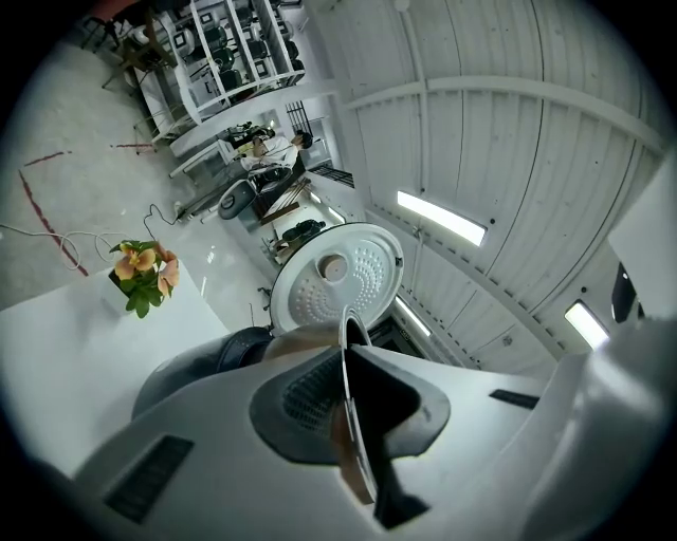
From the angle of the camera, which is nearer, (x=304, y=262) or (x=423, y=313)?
(x=304, y=262)

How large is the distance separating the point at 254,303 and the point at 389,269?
96.92 inches

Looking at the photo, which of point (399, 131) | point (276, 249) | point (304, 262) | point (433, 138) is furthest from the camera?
point (276, 249)

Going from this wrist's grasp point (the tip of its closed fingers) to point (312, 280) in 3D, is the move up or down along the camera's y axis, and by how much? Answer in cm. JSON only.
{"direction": "up", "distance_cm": 3.5}

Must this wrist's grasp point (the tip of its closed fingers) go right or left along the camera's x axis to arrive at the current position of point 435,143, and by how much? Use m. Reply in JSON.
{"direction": "right", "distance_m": 1.056}

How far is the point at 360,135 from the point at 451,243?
2401mm

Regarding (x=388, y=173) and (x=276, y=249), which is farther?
(x=276, y=249)

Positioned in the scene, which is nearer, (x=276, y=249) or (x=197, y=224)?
(x=197, y=224)

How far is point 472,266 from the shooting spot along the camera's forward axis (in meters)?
1.791

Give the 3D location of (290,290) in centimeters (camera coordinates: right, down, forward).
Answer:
(-7.5, 3.1, 22.3)

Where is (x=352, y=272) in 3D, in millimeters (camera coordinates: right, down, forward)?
(18, 6, 273)

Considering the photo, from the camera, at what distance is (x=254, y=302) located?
7.359 feet

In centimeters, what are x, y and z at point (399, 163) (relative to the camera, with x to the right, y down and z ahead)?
(85.3, -158.7, 206.5)

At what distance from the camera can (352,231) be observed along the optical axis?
0.219 metres

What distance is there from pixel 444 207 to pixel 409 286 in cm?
260.3

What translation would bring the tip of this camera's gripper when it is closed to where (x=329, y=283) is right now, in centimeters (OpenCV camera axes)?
(-2.9, -2.9, 15.0)

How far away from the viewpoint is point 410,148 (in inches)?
68.18

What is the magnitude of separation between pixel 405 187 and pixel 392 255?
8.147 ft

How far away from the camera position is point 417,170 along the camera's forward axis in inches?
73.71

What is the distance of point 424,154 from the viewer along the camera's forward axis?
5.214 feet

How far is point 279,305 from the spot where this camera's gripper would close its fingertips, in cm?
14.5

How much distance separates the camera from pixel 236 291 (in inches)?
75.87

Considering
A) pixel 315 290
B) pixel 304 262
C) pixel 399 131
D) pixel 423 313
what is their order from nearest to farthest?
pixel 304 262, pixel 315 290, pixel 399 131, pixel 423 313

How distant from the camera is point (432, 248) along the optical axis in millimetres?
2174

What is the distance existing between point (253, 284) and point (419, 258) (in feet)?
9.883

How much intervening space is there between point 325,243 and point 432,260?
2811 millimetres

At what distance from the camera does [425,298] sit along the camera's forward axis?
3.293 meters
